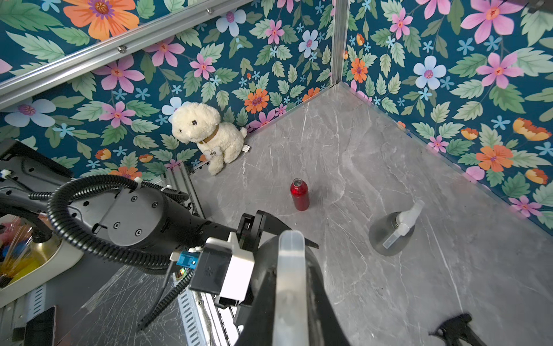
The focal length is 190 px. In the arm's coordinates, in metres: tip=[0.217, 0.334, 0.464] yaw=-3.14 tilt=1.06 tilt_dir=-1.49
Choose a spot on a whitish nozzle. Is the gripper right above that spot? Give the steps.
Whitish nozzle: pixel (290, 270)
Spot straight below the gripper: (286, 279)
Error right in the image ≈ 0.004 m
Error up in the image ≈ 0.002 m
Image right, in the arm's axes = (cos(yaw), sin(yaw)) = (cos(-3.14), sin(-3.14)) = (-1.000, -0.002)
Image up, in the arm's axes = (-sin(yaw), cos(yaw)) = (0.002, -1.000)
Move = error right × image right + error up × image up = 0.004 × (-1.000, -0.002) + 0.002 × (0.002, -1.000) = (-0.004, -0.002) m
Target = tip + move = (0.217, 0.334) + (-0.004, -0.002) = (0.213, 0.332) m
Length of the move = √((-0.004)² + (-0.002)²) = 0.004 m
Lined up (within 0.02 m)? 0.004 < 0.02, so yes
